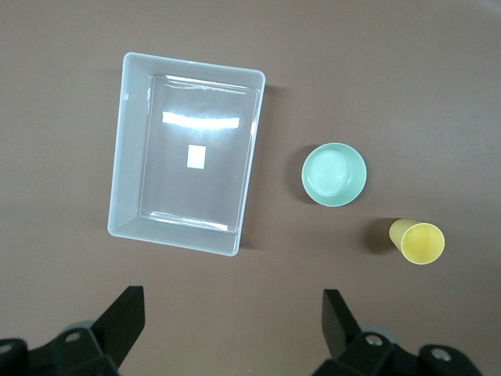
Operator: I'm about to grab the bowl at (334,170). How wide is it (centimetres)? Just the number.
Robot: 11.9
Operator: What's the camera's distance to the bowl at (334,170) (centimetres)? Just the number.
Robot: 60.8
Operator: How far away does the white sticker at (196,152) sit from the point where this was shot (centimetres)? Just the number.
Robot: 61.9
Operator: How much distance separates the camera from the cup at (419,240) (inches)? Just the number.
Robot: 23.2
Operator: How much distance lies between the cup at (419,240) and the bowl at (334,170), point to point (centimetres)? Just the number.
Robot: 21.5
